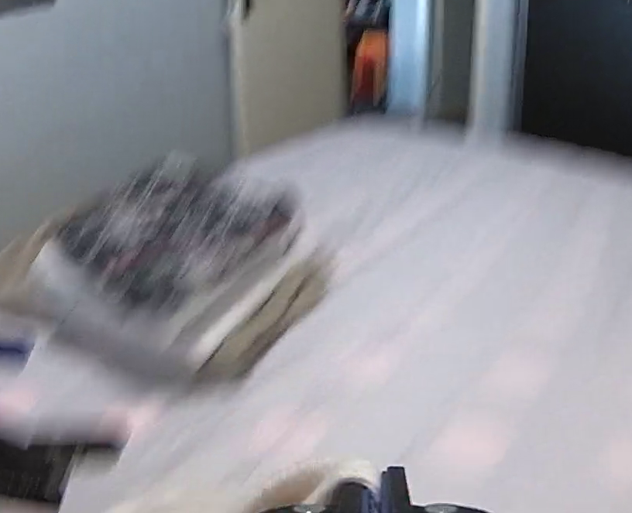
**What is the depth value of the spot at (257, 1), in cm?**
228.3

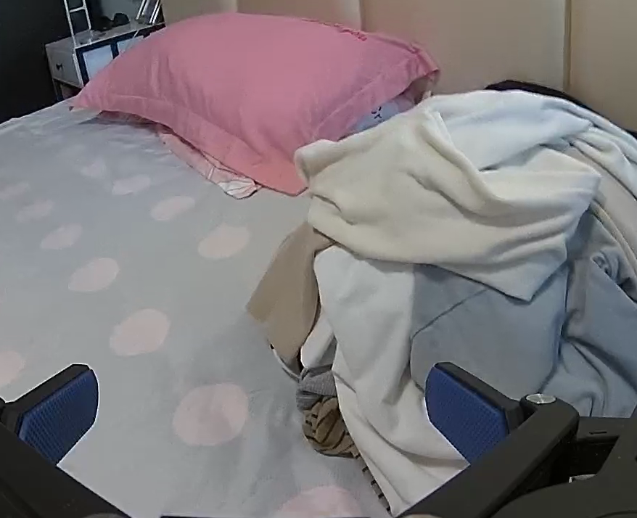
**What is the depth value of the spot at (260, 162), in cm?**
85.8

